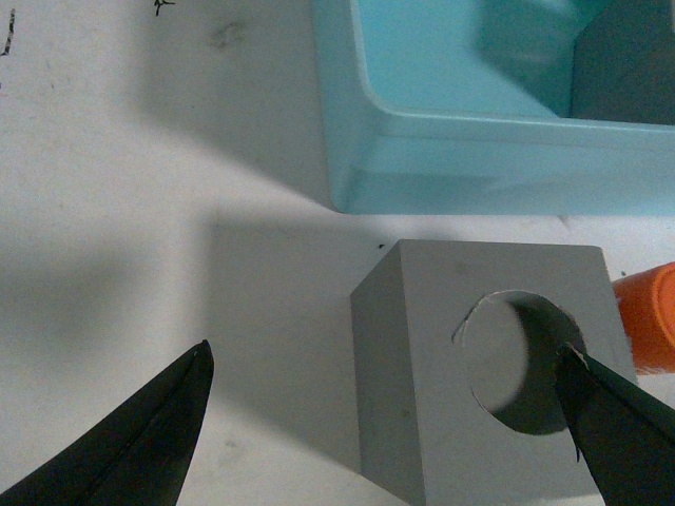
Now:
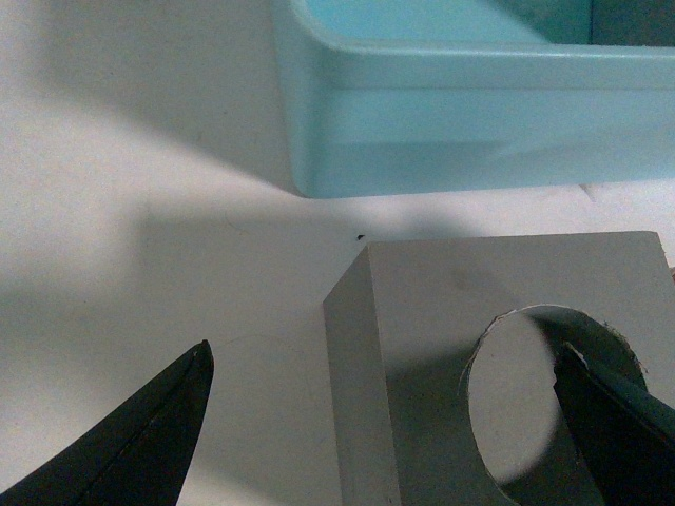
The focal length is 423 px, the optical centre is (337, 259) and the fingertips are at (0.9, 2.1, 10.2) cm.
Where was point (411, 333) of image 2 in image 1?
[427, 301]
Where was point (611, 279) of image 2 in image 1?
[566, 277]
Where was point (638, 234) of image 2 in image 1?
[588, 248]
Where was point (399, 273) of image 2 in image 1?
[420, 261]
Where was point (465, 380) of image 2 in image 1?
[461, 337]
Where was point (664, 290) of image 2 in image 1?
[602, 286]
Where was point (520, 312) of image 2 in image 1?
[501, 293]
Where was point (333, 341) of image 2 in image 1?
[359, 318]
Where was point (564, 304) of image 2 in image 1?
[532, 291]
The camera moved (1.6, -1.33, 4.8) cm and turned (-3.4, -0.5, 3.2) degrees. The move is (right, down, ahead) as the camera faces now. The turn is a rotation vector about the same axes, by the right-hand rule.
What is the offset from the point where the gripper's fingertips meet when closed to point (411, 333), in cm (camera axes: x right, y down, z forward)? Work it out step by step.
Match in image 1: (427, 301)
Lens distortion: small
Without the rotation = (427, 301) rotated by (3.4, 0.5, -3.2) degrees = (432, 271)
Disparity in y = 271 - 333 = -62 px
Pixels from centre = 271 - 259 = 12 px
Depth = (focal length · move down - pixels from centre · move ahead) / disparity = (423 · (-1.33) - 12 · 4.8) / (-62) = (-562.59 - 57.6) / (-62) = -620.19 / (-62) = 10.0 cm
Right of the camera = (x - centre x) · depth / focal length = (411 - 337) · 10.0 / 423 = 1.7 cm
Down from the camera = (y - centre y) · depth / focal length = (333 - 259) · 10.0 / 423 = 1.7 cm
Offset = (right, down, depth) - fingertips = (1.7, 1.7, 10.0) - (0.9, 2.1, 10.2) = (0.8, -0.4, -0.2) cm
Between the fingers? yes
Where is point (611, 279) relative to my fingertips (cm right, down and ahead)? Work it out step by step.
Match in image 1: (566, 277)
Lens distortion: small
Without the rotation = (566, 277) rotated by (3.4, 0.5, -3.2) degrees = (571, 239)
Disparity in x = 571 - 611 = -40 px
Pixels from centre = 571 - 337 = 234 px
Depth = (focal length · move right - pixels from centre · move ahead) / disparity = (423 · 1.6 - 234 · 4.8) / (-40) = (676.8 - 1123.2) / (-40) = -446.4 / (-40) = 11.2 cm
Right of the camera = (x - centre x) · depth / focal length = (611 - 337) · 11.2 / 423 = 7.3 cm
Down from the camera = (y - centre y) · depth / focal length = (279 - 259) · 11.2 / 423 = 0.5 cm
Offset = (right, down, depth) - fingertips = (7.3, 0.5, 11.2) - (0.9, 2.1, 10.2) = (6.4, -1.6, 1.0) cm
Between the fingers? no
